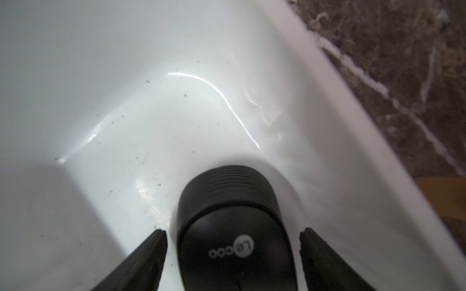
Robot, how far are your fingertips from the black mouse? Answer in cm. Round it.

2

